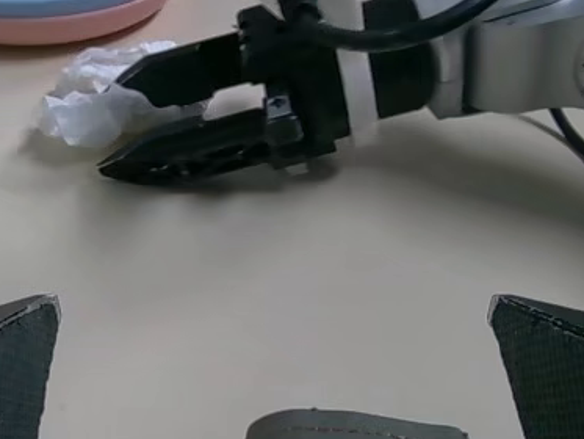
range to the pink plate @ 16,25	33.1 centimetres
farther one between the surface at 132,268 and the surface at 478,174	The surface at 478,174
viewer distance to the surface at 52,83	33.2 centimetres
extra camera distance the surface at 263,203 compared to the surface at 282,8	6.1 centimetres
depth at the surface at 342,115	26.3 centimetres
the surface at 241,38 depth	25.8 centimetres
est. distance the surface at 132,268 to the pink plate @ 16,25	18.1 centimetres
